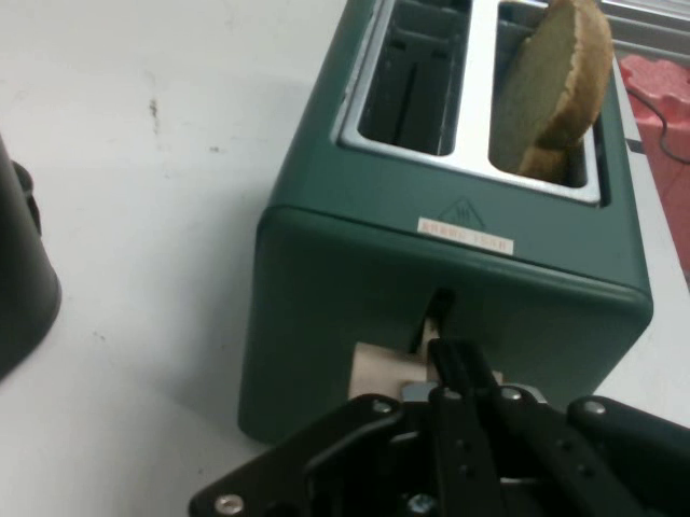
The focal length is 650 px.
How far does the spot at pixel [120, 429] lie from the point of view of this shot?
Answer: about 306mm
Depth to the spot at pixel [475, 148], please.
Answer: about 227mm
From where this photo was taken, how far away is the spot at pixel [125, 385]?
Answer: about 322mm
what is distance of the spot at pixel [248, 374] to the camera
Answer: about 261mm
From this vantage point, how far off is the spot at pixel [206, 246]?
Answer: about 389mm
Say the depth of the spot at pixel [305, 65].
Answer: about 533mm
Looking at this photo, what's the depth of the spot at pixel [294, 82]?
Answer: about 514mm
